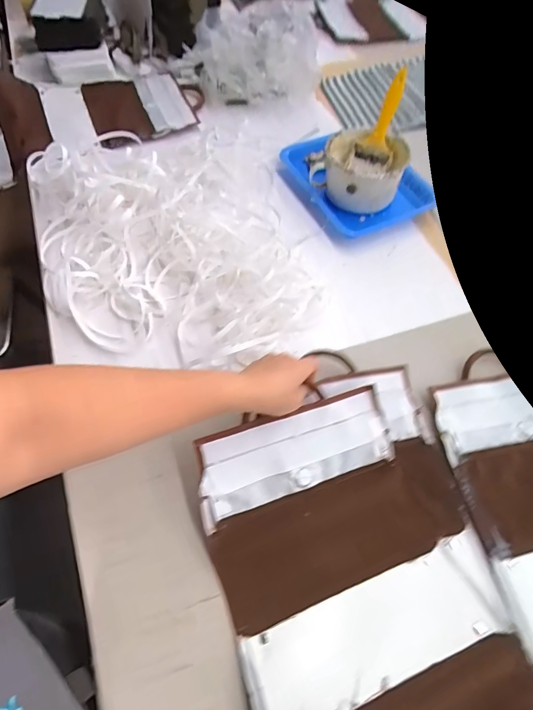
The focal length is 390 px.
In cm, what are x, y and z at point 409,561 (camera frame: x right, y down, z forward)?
(16.2, 23.3, 44.2)

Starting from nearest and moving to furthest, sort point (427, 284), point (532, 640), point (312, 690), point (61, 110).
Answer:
point (312, 690) < point (532, 640) < point (427, 284) < point (61, 110)

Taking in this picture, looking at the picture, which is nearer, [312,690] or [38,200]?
[312,690]

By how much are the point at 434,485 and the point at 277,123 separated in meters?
0.762

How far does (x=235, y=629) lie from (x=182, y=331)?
0.376m

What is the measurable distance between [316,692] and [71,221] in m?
0.774

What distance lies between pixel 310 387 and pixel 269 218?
351 millimetres

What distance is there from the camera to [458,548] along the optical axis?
45.8 cm

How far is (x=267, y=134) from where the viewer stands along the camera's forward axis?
828 mm

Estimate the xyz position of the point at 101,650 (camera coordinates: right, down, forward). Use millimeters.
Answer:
(-169, 303, 400)

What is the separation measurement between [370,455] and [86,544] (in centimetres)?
34.8

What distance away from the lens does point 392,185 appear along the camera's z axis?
676 millimetres

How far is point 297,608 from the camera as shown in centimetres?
41.9

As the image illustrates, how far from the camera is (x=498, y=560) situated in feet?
1.476

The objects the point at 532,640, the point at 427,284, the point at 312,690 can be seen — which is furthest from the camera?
the point at 427,284

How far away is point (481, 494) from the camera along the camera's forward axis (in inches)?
19.02

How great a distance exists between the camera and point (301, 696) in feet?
1.202

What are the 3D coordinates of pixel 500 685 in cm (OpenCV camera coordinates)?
(22.4, 31.6, 37.4)

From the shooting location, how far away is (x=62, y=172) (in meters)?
0.706

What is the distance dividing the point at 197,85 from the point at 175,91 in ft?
0.194

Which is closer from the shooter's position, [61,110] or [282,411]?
[282,411]

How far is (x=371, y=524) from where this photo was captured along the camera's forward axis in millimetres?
449
